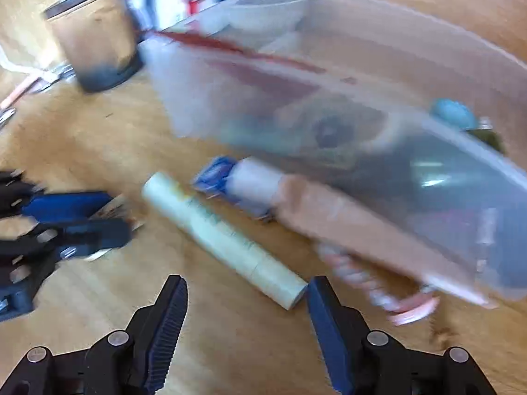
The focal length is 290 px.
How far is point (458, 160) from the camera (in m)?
0.081
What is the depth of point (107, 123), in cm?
22.6
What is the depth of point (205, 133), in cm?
18.5
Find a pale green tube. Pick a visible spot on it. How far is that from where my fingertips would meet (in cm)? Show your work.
Where the fingertips would meet: at (247, 292), depth ~ 12.9 cm
Pale green tube: at (232, 246), depth ~ 13.3 cm
Ahead = object depth - fingertip depth = 13.3 - 12.9 = 0.4 cm
Right of the fingertips ~ -0.7 cm
Down from the fingertips ~ -2.1 cm
Straight-line distance = sqrt(ahead**2 + right**2 + down**2) = sqrt(0.4**2 + (-0.7)**2 + (-2.1)**2) = 2.2 cm
